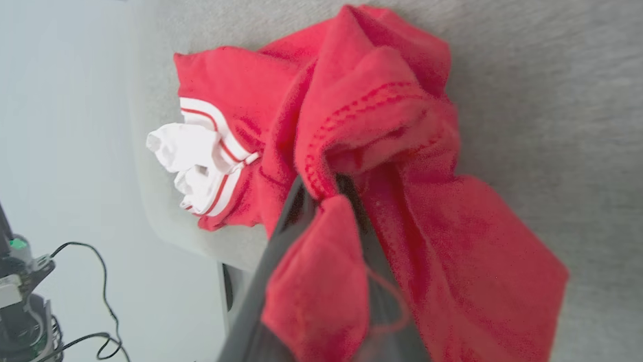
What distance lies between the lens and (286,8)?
0.239 meters

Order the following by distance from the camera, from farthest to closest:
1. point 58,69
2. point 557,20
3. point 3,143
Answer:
point 58,69, point 3,143, point 557,20

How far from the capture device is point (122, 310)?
905mm

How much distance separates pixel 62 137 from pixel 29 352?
0.697 m

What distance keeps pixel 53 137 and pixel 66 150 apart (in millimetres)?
50

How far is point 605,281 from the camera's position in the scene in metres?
0.131

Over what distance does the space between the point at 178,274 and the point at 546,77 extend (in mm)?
1042

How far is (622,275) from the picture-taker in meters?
0.127

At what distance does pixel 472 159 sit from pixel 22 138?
1.009 meters

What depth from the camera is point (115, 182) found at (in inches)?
34.20

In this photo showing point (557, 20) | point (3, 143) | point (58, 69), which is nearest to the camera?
point (557, 20)

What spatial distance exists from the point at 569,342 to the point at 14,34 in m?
1.209

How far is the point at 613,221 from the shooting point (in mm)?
125

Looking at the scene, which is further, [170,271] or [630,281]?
[170,271]

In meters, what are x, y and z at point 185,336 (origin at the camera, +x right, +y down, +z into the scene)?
(-0.409, 0.466, 1.020)

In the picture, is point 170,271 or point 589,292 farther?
point 170,271

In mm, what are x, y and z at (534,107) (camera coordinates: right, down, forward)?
(87, -30, 135)

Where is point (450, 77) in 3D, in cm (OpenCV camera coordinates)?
(6.1, -4.9, 15.6)

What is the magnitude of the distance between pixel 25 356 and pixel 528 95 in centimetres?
47.9

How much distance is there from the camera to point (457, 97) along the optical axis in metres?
0.156

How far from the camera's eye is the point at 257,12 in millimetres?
268

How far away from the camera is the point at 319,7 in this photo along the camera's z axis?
0.213 metres

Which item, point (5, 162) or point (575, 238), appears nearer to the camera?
point (575, 238)
